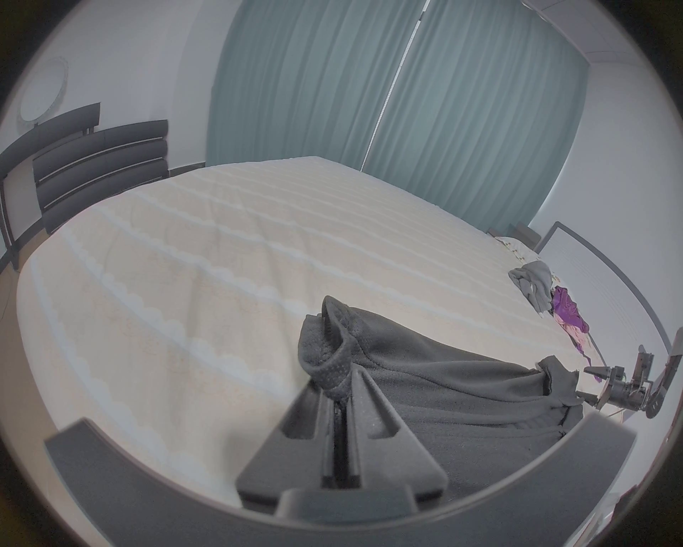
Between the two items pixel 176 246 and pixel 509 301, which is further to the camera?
pixel 509 301

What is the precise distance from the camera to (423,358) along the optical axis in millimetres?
164

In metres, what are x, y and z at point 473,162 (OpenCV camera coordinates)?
(1.073, -0.903, 1.147)

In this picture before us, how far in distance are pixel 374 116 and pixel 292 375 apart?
1.645 m

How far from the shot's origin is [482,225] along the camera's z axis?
1.440 meters

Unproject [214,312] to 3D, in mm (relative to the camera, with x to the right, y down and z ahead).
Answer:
(-109, 33, 138)

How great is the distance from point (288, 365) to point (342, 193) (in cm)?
50.7

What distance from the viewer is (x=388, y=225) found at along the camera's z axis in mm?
433

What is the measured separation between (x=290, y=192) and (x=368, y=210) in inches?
8.15

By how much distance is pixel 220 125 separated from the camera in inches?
51.85

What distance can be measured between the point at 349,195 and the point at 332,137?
1.151 meters

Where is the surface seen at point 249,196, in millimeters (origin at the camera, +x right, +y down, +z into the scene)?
(-183, -156, 331)

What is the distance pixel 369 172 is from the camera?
1.399 meters

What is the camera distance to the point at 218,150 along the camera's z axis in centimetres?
147.8

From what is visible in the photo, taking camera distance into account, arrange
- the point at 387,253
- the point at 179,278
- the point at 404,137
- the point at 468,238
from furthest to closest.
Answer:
the point at 404,137
the point at 468,238
the point at 387,253
the point at 179,278

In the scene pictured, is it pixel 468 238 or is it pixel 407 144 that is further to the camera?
pixel 407 144

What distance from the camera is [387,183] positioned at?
1.094 m

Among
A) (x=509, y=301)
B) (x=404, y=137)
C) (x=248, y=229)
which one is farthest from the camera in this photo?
(x=404, y=137)

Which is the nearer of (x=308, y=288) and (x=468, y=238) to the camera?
(x=308, y=288)

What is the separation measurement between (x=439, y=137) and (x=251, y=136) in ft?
5.336

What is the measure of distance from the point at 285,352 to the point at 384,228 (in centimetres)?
35.0

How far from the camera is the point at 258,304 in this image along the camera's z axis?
16.2 centimetres

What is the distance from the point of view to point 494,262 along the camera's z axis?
58.2 cm
